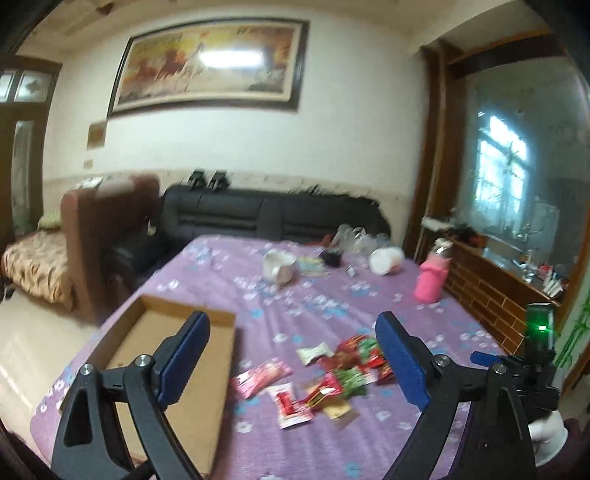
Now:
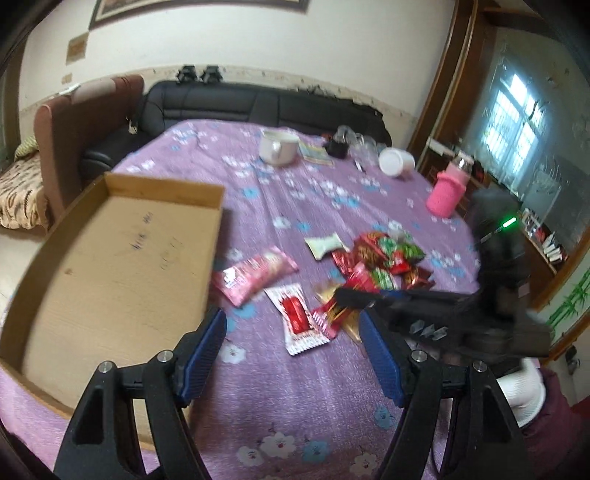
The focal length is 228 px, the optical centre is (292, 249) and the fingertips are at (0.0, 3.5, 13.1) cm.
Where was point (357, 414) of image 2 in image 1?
[330, 466]
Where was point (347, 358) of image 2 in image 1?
[324, 430]
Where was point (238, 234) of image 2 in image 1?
[247, 348]
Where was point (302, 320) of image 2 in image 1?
[291, 407]
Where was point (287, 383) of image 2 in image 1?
[279, 445]
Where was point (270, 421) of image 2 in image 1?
[266, 468]
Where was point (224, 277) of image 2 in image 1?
[237, 380]
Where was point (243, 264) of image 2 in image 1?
[251, 370]
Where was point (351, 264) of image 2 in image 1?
[333, 365]
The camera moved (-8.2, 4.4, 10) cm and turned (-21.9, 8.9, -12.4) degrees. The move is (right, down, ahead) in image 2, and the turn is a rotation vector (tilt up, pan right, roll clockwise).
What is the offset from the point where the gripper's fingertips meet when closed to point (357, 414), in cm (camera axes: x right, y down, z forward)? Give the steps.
Same point in image 1: (330, 466)
Lens distortion: too large to triangulate
Depth ≈ 14.7 cm
Right of the camera ≈ 5.4 cm
Down from the camera ≈ 13.7 cm
From the fingertips = (right, down, depth) - fingertips = (5.4, 13.7, 14.7) - (0.0, 3.5, 13.1) = (5.4, 10.2, 1.6) cm
Between the fingers? no
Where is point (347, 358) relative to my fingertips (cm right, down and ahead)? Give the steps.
Same point in image 1: (324, 430)
Lens distortion: noticeable, but triangulation still works here
With the camera's turn undone = (324, 430) rotated by (21.9, -8.9, 12.4) degrees = (262, 316)
Disparity in x = 262 - 347 = -85 px
Pixels from centre = 262 - 292 = -30 px
Depth = (focal length · move right - pixels from centre · move ahead) / disparity = (228 · (-8.2) - (-30) · 10) / (-85) = (-1869.6 - (-300)) / (-85) = -1569.6 / (-85) = 18.5 cm
Right of the camera ≈ 5.0 cm
Down from the camera ≈ 9.8 cm
From the fingertips = (right, down, depth) - fingertips = (5.0, 9.8, 18.5) - (0.0, 3.5, 13.1) = (5.0, 6.3, 5.4) cm
Between the fingers? no
